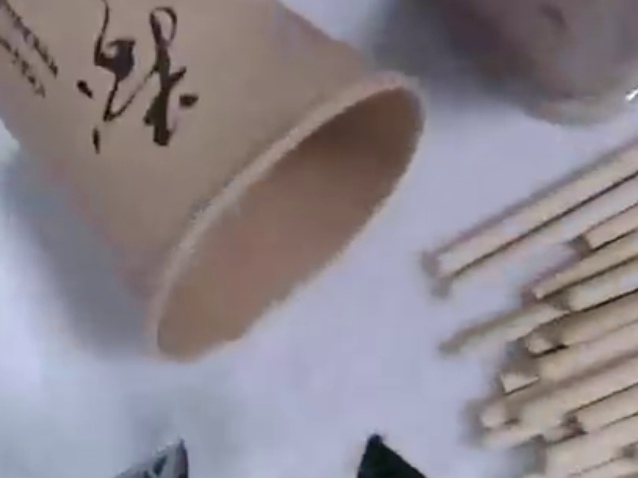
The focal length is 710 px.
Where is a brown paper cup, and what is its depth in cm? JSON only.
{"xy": [181, 138], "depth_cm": 11.4}
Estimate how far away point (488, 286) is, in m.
0.172
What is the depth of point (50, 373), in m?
0.198
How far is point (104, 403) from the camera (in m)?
0.194
